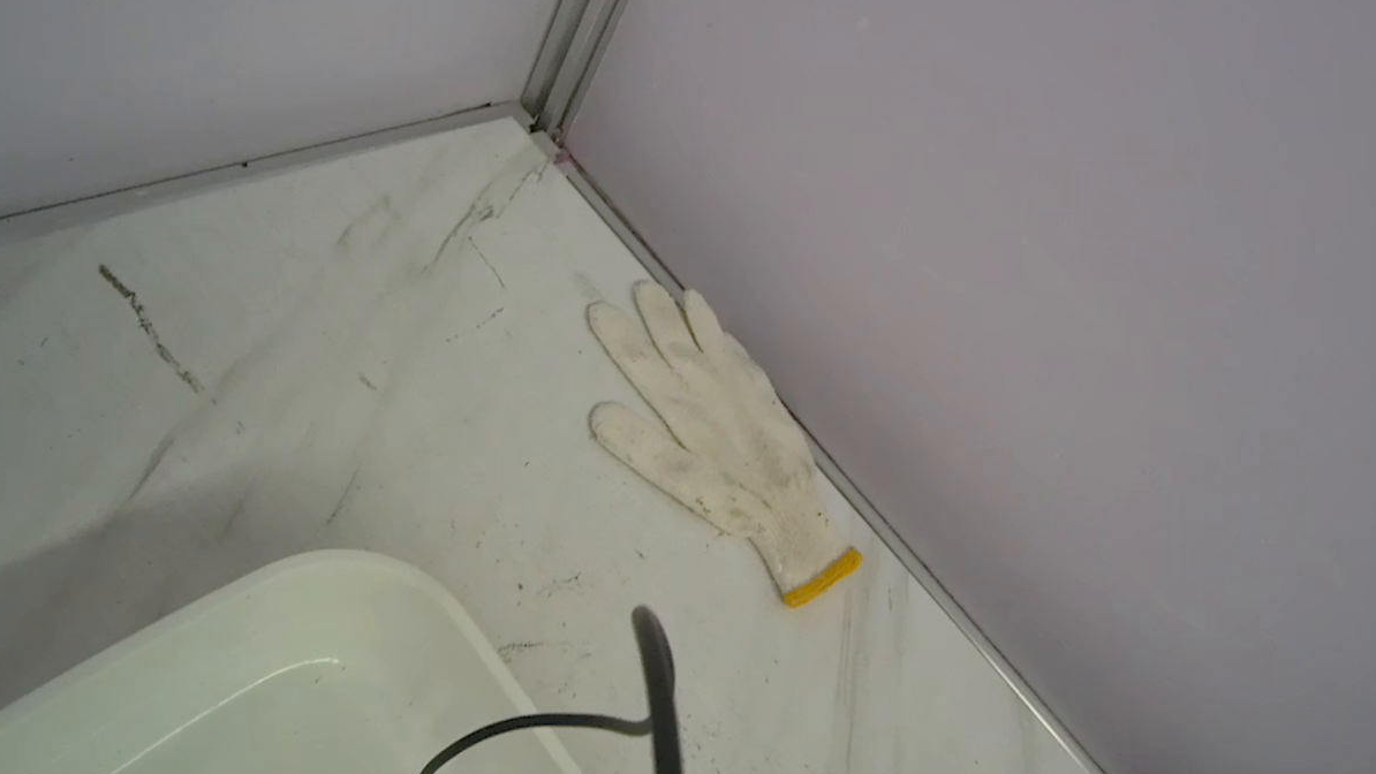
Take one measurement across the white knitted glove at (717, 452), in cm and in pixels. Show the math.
Physical size ~ 21.3 cm
Edge pixels: (595, 303), (827, 586)
Apparent size = sqrt((827 - 595)**2 + (586 - 303)**2) = 366 px
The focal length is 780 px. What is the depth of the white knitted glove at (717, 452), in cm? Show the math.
Depth = focal length * physical size / apparent size = 780 * 21.3 / 366 = 45.4 cm
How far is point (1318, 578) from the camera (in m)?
0.442
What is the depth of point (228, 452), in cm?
32.9
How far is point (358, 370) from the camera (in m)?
0.381
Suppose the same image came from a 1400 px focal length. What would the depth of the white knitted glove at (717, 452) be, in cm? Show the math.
Depth = focal length * physical size / apparent size = 1400 * 21.3 / 366 = 81.5 cm
